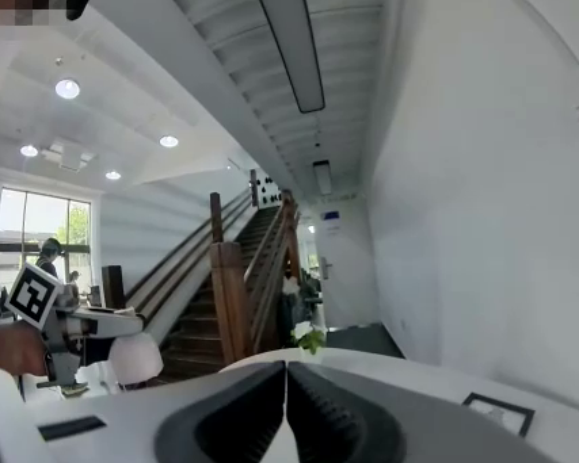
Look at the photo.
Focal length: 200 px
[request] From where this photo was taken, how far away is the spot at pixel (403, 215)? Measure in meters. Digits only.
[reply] 1.544
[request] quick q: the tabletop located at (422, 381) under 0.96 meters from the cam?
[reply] yes
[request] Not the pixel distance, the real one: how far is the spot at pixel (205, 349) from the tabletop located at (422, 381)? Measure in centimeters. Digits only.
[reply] 221.9
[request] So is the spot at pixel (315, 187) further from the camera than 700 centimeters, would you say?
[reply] no
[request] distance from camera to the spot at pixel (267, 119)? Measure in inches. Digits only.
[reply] 82.7
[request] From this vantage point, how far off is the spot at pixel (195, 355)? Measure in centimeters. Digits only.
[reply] 187.4
